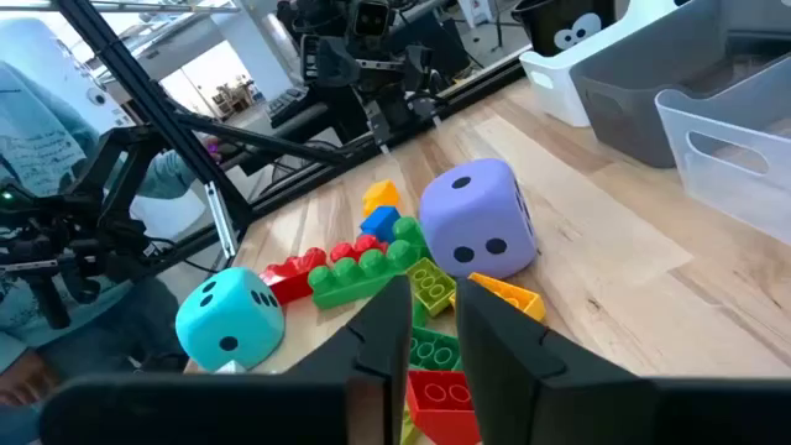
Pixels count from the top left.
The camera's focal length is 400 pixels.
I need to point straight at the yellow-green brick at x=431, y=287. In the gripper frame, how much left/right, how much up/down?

The gripper should go 1.8 cm right and 11.4 cm down.

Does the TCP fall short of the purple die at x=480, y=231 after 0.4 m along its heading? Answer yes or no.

no

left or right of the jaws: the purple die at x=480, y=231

right

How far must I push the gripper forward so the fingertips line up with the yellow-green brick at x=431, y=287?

About 20.6 cm, forward only.

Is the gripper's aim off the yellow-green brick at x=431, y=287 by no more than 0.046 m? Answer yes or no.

no

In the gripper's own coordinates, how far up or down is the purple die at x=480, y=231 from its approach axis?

The up/down move of the end effector in its own frame that lines it up with the purple die at x=480, y=231 is 5.8 cm down.

